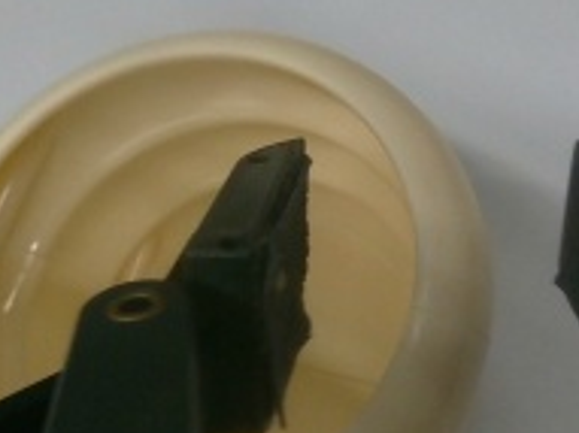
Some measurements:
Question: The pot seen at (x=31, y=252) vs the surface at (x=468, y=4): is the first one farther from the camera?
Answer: No.

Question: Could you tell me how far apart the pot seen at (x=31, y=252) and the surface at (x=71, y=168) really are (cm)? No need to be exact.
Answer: 2 centimeters.

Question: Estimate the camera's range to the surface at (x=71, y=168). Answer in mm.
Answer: 144 millimeters.

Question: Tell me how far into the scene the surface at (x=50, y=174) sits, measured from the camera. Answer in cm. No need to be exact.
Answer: 14 centimeters.

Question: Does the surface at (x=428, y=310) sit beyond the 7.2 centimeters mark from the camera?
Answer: Yes.

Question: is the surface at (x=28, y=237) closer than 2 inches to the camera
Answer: No.

